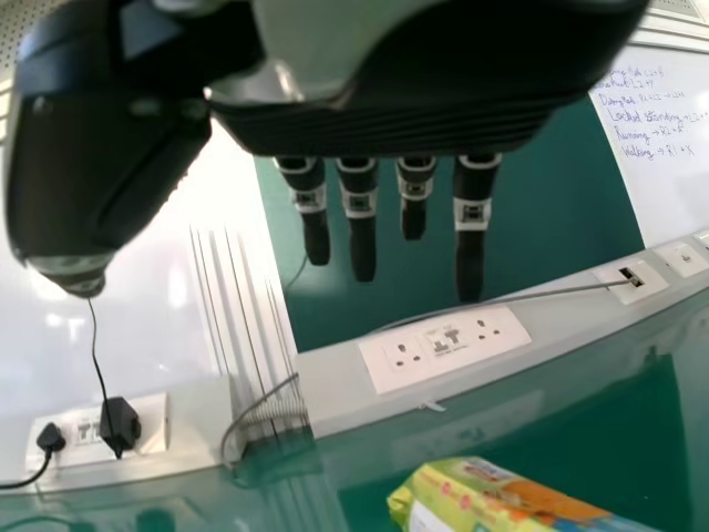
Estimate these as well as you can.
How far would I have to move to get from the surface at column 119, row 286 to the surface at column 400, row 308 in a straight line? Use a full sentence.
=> Between the surface at column 119, row 286 and the surface at column 400, row 308, the distance is 44.0 cm.
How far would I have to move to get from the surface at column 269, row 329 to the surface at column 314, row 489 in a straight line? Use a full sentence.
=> Between the surface at column 269, row 329 and the surface at column 314, row 489, the distance is 27.2 cm.
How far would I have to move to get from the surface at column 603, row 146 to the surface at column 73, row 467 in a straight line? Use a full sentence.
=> Between the surface at column 603, row 146 and the surface at column 73, row 467, the distance is 104.5 cm.
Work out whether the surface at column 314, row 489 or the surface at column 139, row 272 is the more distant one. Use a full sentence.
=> Between the surface at column 314, row 489 and the surface at column 139, row 272, the greater distance from the camera belongs to the surface at column 139, row 272.
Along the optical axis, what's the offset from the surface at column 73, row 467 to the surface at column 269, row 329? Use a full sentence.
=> Along the optical axis, the surface at column 269, row 329 lies beyond the surface at column 73, row 467 by 18.8 cm.
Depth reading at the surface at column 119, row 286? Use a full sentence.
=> The scene depth at the surface at column 119, row 286 is 57.7 cm.
